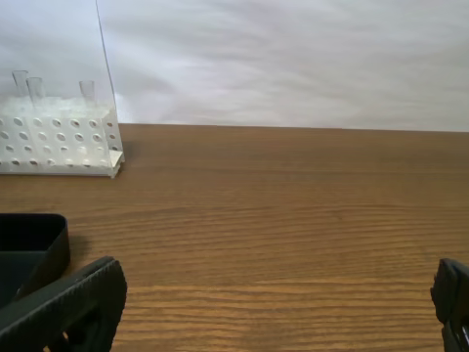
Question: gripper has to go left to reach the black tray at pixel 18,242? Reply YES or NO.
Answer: YES

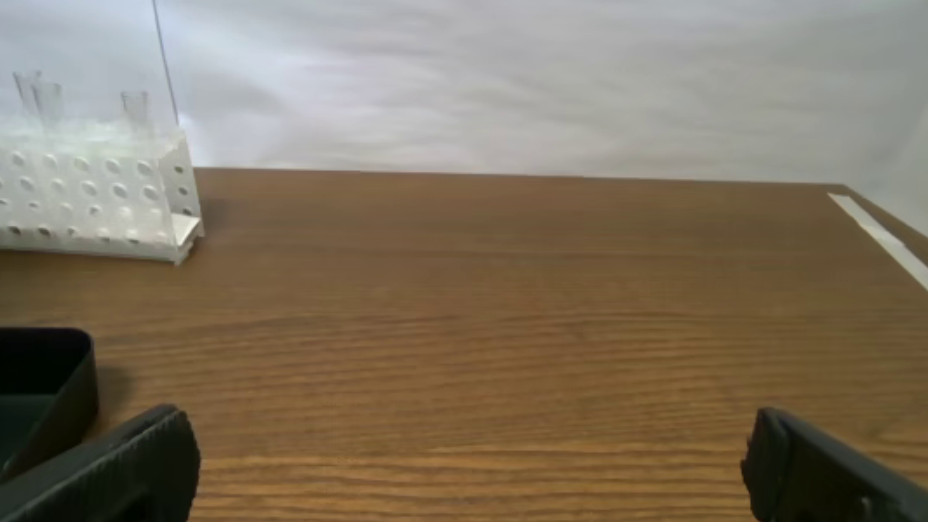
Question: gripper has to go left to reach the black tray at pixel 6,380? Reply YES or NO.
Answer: YES

